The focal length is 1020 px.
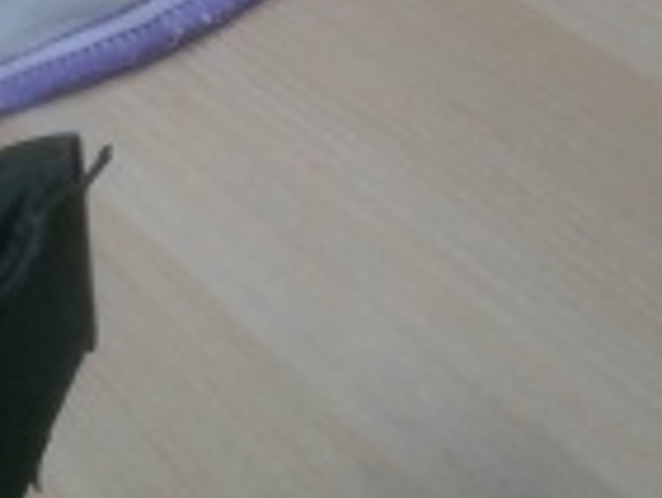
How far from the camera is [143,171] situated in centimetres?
17.4

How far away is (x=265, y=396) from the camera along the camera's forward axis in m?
0.152

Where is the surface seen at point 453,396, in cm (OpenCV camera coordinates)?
(1.7, 2.1, 14.9)

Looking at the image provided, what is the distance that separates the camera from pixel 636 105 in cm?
17.2

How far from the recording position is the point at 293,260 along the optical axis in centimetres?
16.3

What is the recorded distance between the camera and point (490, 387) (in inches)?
5.88

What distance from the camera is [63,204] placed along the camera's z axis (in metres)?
0.089

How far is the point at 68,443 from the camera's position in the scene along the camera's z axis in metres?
0.150

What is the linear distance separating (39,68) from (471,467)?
0.343ft

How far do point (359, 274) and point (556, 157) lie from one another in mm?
39

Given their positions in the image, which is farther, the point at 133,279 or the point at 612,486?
the point at 133,279

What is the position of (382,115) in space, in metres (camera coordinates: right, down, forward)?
(0.009, -0.023, 0.176)

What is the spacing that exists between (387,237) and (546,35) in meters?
0.051

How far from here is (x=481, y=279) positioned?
0.158m

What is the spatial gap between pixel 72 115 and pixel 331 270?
0.189 feet

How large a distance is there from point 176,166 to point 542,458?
0.076 meters

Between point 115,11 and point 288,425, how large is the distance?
3.42 inches

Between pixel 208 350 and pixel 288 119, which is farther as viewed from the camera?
pixel 288 119

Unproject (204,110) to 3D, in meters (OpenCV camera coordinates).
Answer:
(-0.022, -0.025, 0.180)

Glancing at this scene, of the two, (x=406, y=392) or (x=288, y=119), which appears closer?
(x=406, y=392)

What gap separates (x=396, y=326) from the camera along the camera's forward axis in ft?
0.511
